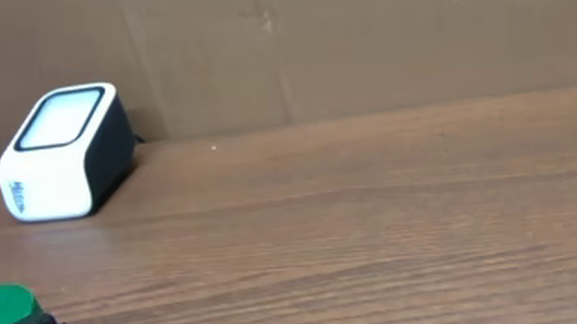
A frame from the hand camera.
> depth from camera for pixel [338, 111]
It's about 0.652 metres away.
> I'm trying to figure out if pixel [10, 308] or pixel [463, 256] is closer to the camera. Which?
Pixel [10, 308].
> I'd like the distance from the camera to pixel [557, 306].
Estimated at 0.330 metres.
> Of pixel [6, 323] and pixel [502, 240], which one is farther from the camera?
Farther: pixel [502, 240]
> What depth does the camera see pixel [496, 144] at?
Its depth is about 0.510 metres.
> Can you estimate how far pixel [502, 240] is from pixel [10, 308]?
Best guess: 0.291 metres.
